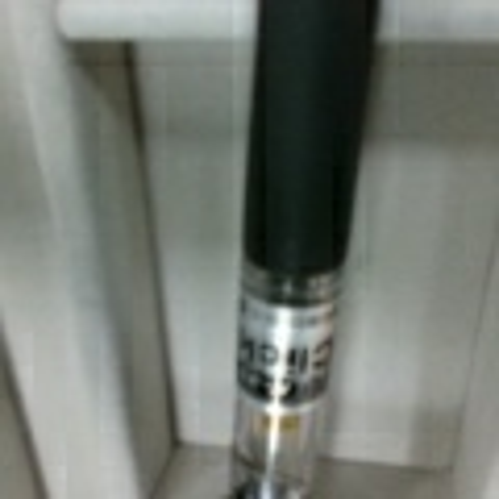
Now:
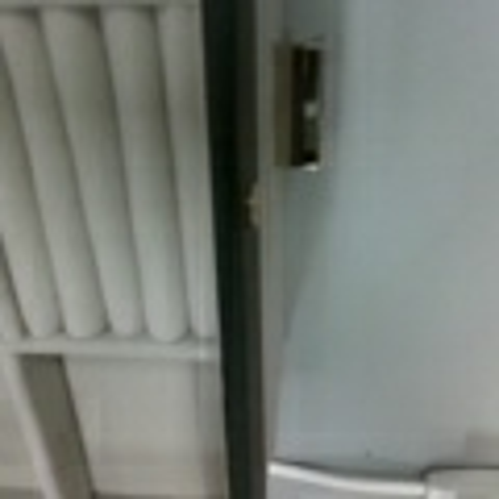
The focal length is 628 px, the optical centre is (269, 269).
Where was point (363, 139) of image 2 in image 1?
out of view
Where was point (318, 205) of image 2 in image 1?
out of view
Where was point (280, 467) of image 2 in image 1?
out of view
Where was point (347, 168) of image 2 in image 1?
out of view
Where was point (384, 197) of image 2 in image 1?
out of view
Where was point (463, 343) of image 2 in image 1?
out of view
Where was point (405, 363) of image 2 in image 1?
out of view
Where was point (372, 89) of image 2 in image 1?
out of view
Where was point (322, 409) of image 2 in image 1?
out of view
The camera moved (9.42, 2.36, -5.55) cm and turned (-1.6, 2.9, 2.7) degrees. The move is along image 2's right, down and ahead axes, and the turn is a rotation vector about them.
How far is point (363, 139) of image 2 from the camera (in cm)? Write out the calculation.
Match in image 1: out of view, so can't triangulate
Estimated depth ≈ 22.6 cm
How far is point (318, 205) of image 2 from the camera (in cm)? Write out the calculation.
Match in image 1: out of view, so can't triangulate
Estimated depth ≈ 24.1 cm
